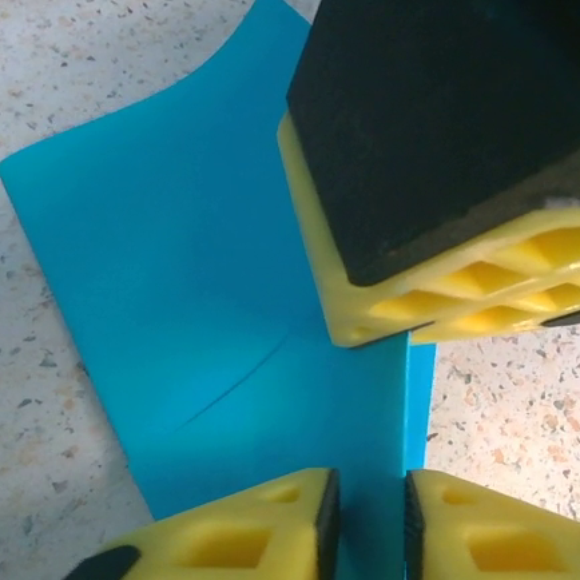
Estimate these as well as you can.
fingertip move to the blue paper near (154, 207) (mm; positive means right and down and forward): (-62, -30, +76)
